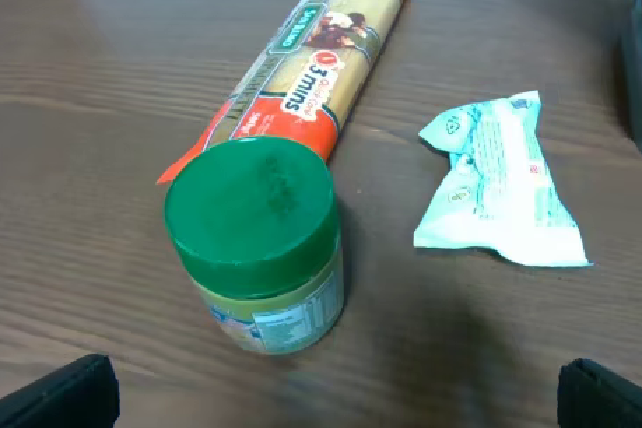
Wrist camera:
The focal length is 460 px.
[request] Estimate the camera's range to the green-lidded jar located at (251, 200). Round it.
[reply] 17 centimetres.
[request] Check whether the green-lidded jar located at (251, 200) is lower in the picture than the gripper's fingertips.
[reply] No.
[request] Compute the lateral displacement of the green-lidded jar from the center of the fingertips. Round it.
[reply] Left 3 centimetres.
